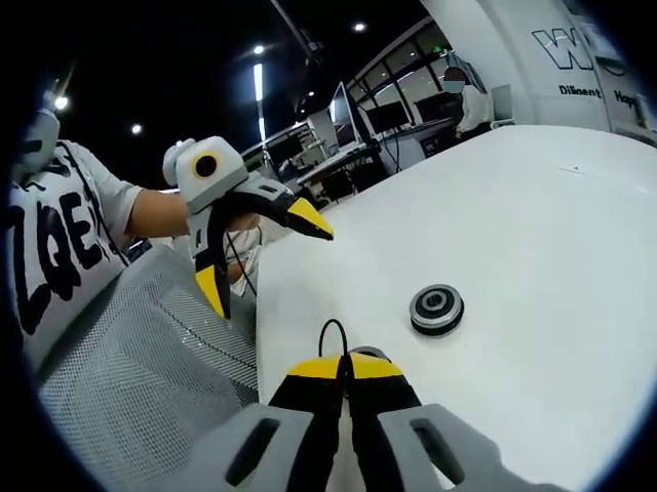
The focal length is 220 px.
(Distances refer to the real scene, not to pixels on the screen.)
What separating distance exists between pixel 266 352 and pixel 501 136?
894 mm

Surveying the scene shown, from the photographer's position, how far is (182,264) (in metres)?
0.265

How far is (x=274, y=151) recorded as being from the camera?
312.5cm

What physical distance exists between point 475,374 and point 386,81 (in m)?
4.713

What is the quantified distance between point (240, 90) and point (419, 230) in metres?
3.828

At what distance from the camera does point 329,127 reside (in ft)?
14.268

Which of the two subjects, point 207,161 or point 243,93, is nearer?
point 207,161

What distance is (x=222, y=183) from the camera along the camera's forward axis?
0.195 metres

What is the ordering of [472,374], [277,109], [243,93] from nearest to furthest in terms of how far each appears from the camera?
[472,374] → [243,93] → [277,109]

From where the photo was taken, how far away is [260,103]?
306.0 cm

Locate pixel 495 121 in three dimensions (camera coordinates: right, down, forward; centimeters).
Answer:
(139.1, -116.6, 129.2)

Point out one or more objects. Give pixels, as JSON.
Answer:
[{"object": "thin black rubber ring", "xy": [332, 330]}]

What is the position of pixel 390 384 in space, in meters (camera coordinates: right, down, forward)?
(0.020, 0.052, 0.071)

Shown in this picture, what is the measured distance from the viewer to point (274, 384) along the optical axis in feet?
0.557

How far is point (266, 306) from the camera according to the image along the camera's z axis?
302mm

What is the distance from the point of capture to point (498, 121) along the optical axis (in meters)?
1.279

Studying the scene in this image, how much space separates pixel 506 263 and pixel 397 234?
16.6cm

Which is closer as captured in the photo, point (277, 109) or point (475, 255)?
point (475, 255)
